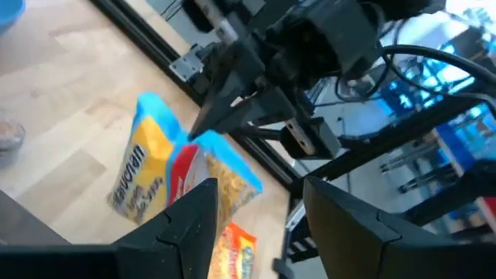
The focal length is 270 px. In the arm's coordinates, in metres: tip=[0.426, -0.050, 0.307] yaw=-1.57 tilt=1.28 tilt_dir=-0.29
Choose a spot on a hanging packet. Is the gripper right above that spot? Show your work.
Hanging packet: pixel (174, 172)
Spot straight below the gripper: below the picture
Error right in the picture: about 0.003 m
Error up in the picture: about 0.056 m
Picture right, in the arm's axes = (cos(yaw), sin(yaw)) = (cos(-1.57), sin(-1.57)) = (0.001, -1.000)
Picture up, in the arm's axes = (-sin(yaw), cos(yaw)) = (1.000, 0.001)
Move = error right * picture right + error up * picture up = 0.003 * (0.001, -1.000) + 0.056 * (1.000, 0.001) = (0.056, -0.003) m
New position = tip + move = (0.426, -0.050) + (0.056, -0.003) = (0.482, -0.053) m
Distance to move = sqrt(0.056^2 + (-0.003)^2) = 0.056 m
Lined up (within 0.02 m)? 0.056 >= 0.02, so no
